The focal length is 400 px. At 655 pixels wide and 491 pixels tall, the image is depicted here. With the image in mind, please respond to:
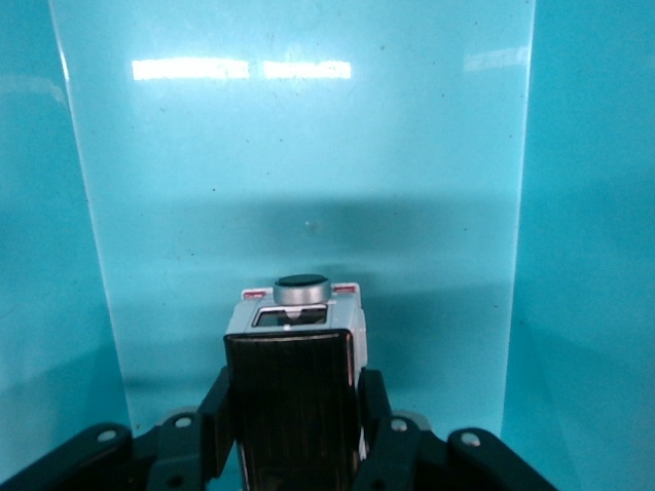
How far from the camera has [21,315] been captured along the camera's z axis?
0.150 meters

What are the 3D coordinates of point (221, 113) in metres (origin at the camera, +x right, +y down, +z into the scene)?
(-0.051, -0.064, 0.192)

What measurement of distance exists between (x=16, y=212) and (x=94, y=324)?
0.068 meters

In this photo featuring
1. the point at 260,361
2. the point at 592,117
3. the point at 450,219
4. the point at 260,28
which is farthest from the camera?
the point at 450,219

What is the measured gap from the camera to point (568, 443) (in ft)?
0.593

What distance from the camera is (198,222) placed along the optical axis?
0.665 feet

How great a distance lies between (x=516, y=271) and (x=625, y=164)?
0.089m

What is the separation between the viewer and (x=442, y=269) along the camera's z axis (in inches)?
8.64

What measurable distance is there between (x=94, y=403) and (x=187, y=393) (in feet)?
0.155

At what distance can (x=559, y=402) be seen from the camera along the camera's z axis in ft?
0.608

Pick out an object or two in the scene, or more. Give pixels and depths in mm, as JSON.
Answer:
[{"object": "jeep", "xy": [295, 352], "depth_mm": 133}]

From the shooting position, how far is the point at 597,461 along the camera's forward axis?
6.41 inches

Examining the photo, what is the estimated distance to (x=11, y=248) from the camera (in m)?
0.147

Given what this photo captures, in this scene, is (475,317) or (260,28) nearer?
(260,28)

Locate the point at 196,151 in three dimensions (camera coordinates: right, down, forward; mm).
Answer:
(-64, -46, 195)

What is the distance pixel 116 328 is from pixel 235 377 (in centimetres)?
11.1

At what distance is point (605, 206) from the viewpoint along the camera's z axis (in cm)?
15.2

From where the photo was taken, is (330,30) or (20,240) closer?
(20,240)
